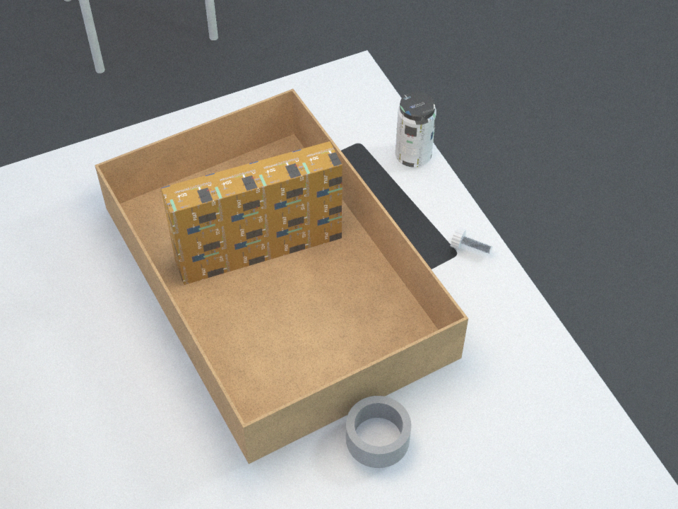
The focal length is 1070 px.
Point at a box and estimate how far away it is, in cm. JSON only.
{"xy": [255, 212], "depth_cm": 180.1}
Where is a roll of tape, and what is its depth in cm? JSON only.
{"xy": [382, 411], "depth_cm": 171.0}
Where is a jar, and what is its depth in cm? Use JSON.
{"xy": [415, 129], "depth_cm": 196.9}
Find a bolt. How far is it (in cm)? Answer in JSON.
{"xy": [468, 242], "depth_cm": 191.8}
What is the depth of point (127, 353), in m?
1.80
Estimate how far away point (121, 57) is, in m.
3.40
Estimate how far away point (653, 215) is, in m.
3.01
